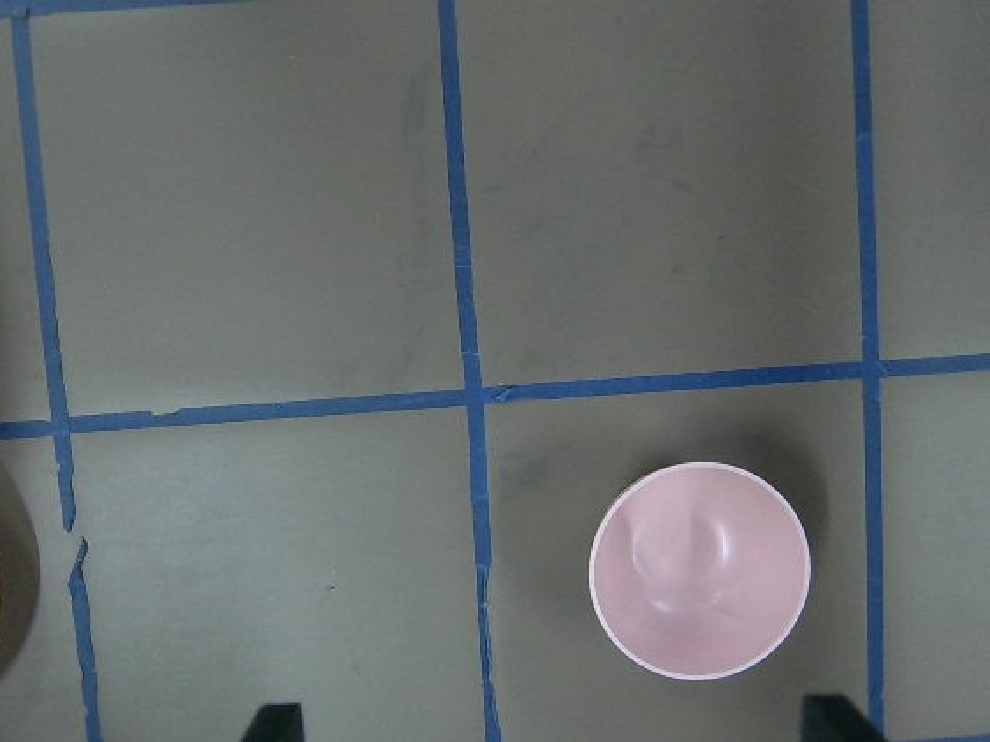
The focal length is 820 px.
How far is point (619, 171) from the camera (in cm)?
46.4
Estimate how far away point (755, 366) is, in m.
0.48
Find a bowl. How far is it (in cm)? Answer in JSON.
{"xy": [698, 570], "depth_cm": 48.0}
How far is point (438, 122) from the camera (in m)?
0.46
